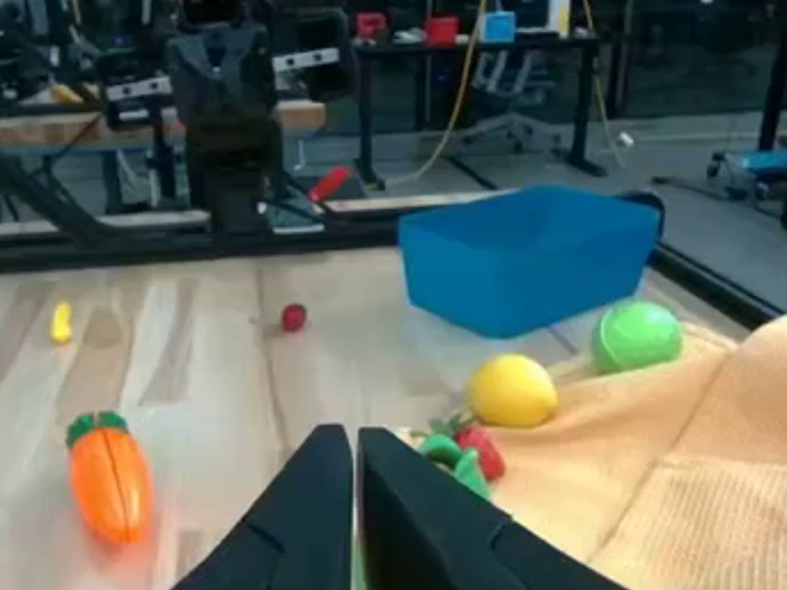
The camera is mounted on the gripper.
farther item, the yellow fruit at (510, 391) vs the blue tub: The blue tub
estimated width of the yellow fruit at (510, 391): 4.7 centimeters
